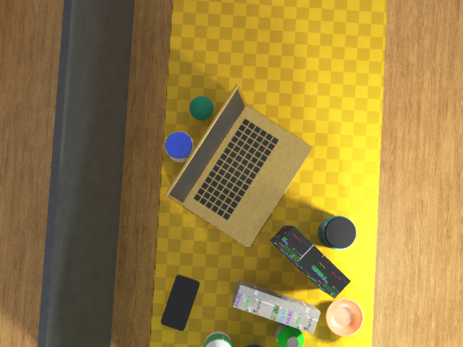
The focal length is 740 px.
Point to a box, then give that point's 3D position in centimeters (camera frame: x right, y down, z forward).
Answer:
(310, 260), at (18.8, 20.7, 176.9)

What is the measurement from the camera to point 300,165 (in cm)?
205.0

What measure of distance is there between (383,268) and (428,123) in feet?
2.010

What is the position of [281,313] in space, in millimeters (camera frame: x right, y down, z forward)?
(125, 353, 1875)

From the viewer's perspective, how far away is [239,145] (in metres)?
2.050

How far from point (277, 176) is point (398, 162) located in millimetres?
1102

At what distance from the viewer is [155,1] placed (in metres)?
3.031

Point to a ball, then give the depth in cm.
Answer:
[201, 108], 200.2 cm

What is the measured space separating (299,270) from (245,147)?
367 millimetres

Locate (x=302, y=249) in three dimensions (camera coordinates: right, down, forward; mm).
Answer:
(170, 180, 1771)

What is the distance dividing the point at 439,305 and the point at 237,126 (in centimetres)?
138.3

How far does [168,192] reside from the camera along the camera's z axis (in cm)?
183.9

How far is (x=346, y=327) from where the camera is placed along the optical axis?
202.6cm

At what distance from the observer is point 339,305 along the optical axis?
203.1 cm

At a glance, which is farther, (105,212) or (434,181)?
(434,181)

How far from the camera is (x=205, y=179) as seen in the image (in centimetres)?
204.3

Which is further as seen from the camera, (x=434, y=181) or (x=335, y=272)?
(x=434, y=181)

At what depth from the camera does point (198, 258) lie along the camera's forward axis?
6.693 ft

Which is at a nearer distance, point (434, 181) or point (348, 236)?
point (348, 236)
